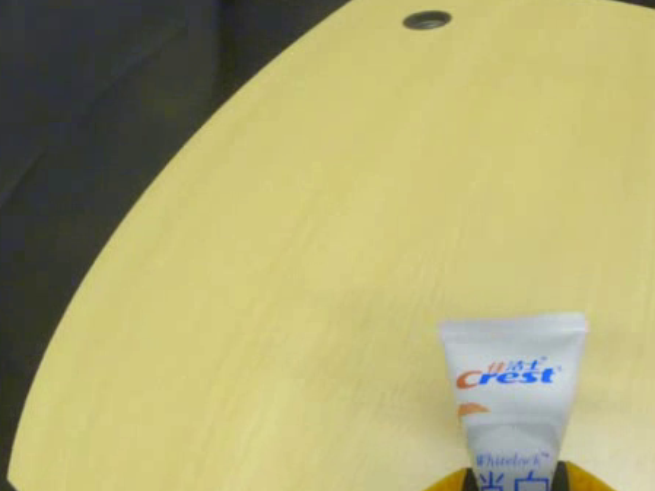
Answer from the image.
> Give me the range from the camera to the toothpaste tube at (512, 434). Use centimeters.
12.2cm
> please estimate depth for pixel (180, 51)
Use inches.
30.5in
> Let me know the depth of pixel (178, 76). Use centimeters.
79.5cm
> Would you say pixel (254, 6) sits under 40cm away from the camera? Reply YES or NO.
NO
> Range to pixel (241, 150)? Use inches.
16.6in
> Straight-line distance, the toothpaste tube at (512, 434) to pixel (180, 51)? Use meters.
0.880m
